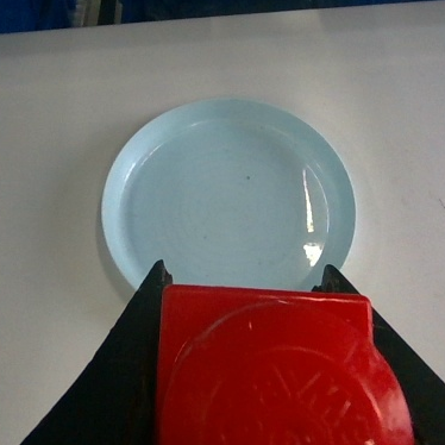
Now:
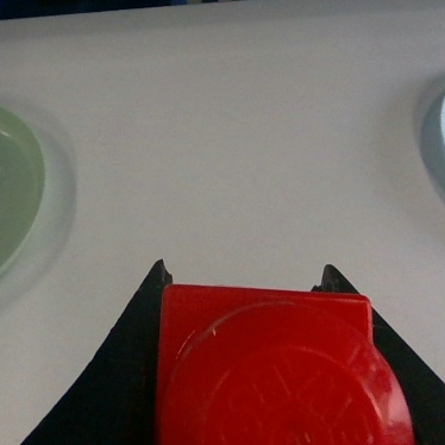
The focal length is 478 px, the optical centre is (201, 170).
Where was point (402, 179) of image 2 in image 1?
[68, 234]
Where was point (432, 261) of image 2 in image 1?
[63, 327]
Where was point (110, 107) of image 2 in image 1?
out of view
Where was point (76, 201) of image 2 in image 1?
out of view
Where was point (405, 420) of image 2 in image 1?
on the gripper
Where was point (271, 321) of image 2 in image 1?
on the gripper
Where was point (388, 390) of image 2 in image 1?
on the gripper
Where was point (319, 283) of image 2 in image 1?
on the gripper
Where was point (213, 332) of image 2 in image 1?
on the gripper
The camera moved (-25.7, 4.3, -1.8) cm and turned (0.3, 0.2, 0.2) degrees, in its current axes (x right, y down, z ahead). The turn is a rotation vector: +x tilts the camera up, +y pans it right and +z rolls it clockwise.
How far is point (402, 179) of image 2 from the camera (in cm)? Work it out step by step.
Match in image 1: (68, 234)
Lens distortion: small
Corrected for the turn = (68, 234) rotated by (-0.3, -0.2, -0.2) degrees = (66, 237)
Parallax in x = 66 - 402 = -336 px
Pixels from centre = 66 - 201 = -135 px
Depth = (focal length * move right - pixels from centre * move ahead) / parallax = (478 * (-25.7) - (-135) * (-1.8)) / (-336) = (-12284.6 - 243) / (-336) = -12527.6 / (-336) = 37.3 cm
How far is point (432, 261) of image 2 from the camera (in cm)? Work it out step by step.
Match in image 1: (63, 327)
Lens distortion: small
Corrected for the turn = (63, 327) rotated by (-0.3, -0.2, -0.2) degrees = (62, 330)
Parallax in x = 62 - 432 = -370 px
Pixels from centre = 62 - 201 = -139 px
Depth = (focal length * move right - pixels from centre * move ahead) / parallax = (478 * (-25.7) - (-139) * (-1.8)) / (-370) = (-12284.6 - 250.2) / (-370) = -12534.8 / (-370) = 33.9 cm
